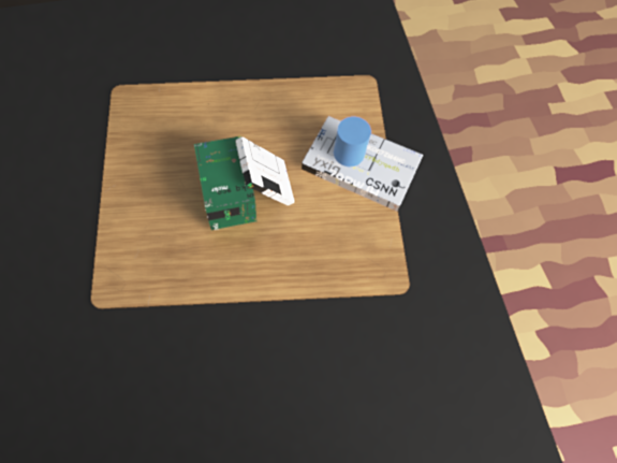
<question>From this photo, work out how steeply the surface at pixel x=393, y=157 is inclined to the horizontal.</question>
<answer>0°</answer>
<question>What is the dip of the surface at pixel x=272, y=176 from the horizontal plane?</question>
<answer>55°</answer>
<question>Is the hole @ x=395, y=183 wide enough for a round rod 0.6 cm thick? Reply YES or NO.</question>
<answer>YES</answer>
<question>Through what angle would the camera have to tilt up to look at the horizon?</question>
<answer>66°</answer>
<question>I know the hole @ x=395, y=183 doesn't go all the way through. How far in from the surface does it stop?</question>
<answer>1.3 cm</answer>
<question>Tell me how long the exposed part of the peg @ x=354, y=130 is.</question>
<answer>4.4 cm</answer>
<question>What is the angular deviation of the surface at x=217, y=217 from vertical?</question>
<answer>0°</answer>
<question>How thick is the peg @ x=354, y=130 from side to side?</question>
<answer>3.3 cm</answer>
